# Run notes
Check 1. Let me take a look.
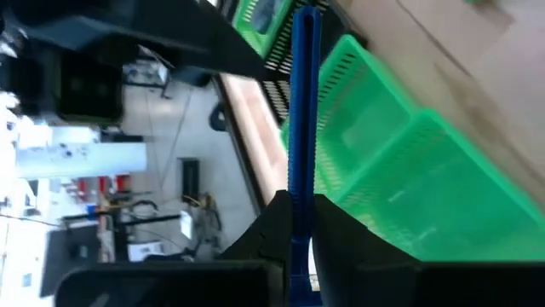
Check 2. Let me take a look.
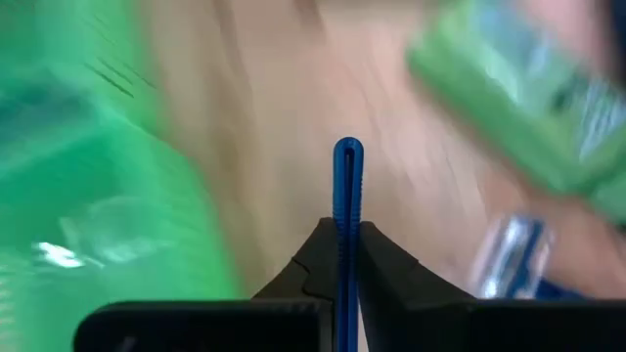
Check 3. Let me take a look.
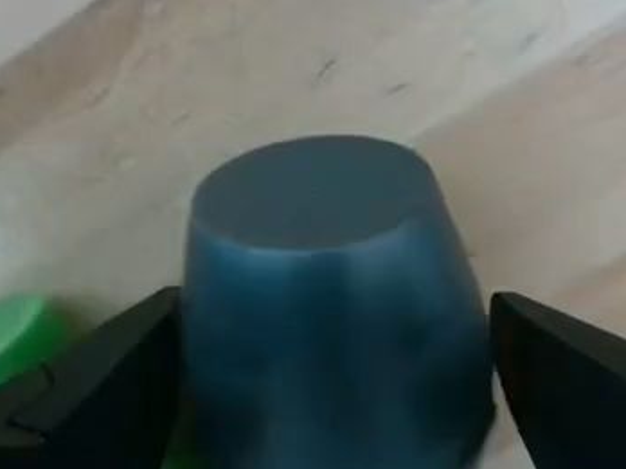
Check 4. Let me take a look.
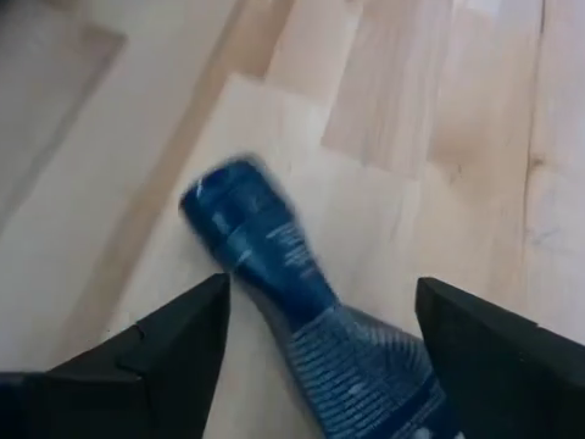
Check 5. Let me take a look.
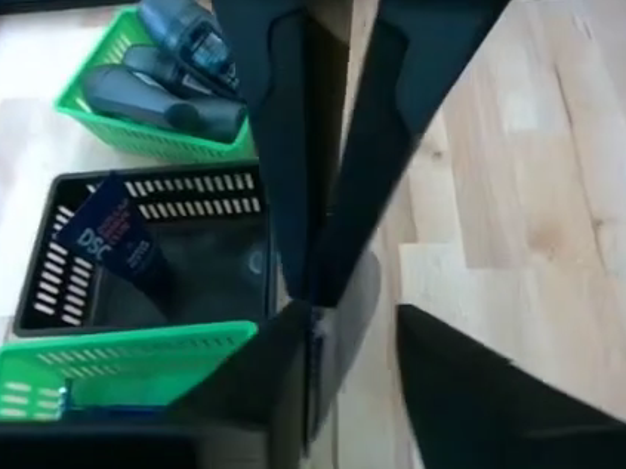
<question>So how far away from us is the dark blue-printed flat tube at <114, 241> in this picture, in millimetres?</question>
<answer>275</answer>
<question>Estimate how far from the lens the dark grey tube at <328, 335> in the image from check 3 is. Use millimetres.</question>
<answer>83</answer>
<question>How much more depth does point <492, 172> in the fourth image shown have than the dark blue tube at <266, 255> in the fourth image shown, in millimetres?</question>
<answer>57</answer>
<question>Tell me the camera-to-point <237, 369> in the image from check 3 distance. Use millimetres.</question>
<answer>87</answer>
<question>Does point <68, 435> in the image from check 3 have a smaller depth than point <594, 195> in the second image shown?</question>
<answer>yes</answer>
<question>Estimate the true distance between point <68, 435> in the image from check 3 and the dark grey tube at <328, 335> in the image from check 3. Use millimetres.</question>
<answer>36</answer>
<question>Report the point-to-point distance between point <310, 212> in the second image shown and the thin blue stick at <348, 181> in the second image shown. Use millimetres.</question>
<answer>52</answer>
